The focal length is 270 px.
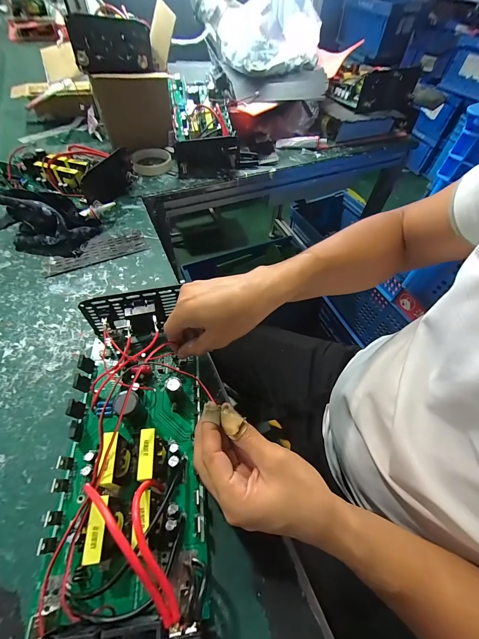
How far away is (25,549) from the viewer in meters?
0.222

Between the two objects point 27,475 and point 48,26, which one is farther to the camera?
point 48,26

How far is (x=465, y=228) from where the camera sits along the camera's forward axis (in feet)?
0.822

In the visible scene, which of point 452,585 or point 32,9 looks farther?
point 32,9

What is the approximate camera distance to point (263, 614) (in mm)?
210

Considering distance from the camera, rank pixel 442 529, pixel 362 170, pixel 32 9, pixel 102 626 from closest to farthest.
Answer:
pixel 102 626 < pixel 442 529 < pixel 362 170 < pixel 32 9

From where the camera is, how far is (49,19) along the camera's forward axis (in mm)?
1057

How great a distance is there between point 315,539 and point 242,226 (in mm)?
1595

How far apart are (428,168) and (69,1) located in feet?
7.599

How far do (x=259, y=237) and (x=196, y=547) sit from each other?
1.586 meters

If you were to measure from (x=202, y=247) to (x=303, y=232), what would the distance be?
592 millimetres

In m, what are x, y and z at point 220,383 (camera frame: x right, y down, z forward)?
(-0.023, 0.077, 0.320)

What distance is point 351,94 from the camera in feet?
2.235

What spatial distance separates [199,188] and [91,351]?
40.1 centimetres

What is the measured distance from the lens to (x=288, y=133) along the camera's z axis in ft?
2.170

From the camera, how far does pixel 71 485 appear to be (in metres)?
0.243

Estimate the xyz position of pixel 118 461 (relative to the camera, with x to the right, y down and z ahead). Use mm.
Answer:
(-105, 124, 231)

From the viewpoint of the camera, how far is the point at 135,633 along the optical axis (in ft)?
0.551

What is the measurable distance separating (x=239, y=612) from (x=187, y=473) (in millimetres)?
107

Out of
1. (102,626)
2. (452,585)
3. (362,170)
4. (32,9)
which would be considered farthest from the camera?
(32,9)

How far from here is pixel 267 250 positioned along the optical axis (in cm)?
115.0

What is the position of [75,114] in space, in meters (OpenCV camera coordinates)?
(-0.419, -0.523, 0.681)

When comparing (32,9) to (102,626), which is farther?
(32,9)
